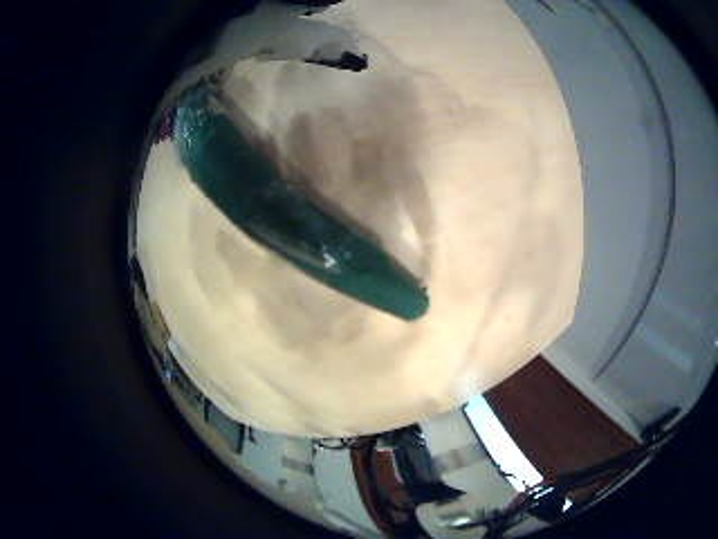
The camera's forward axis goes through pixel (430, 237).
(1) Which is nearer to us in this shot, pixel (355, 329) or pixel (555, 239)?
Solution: pixel (355, 329)
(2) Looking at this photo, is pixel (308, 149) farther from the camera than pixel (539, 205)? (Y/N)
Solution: N
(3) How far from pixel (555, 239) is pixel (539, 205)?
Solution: 56 mm
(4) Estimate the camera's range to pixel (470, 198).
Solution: 126 mm
